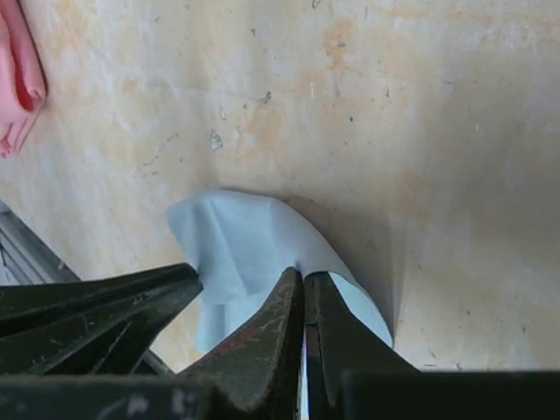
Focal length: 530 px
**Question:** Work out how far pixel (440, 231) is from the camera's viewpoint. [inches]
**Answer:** 5.6 inches

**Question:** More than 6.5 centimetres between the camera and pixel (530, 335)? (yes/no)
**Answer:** Yes

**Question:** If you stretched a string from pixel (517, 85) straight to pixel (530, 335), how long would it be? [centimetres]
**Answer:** 6.2 centimetres

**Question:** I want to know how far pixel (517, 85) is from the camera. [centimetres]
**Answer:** 11.3 centimetres

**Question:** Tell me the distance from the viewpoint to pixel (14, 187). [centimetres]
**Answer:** 57.1 centimetres

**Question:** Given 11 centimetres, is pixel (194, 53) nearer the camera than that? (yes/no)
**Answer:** No

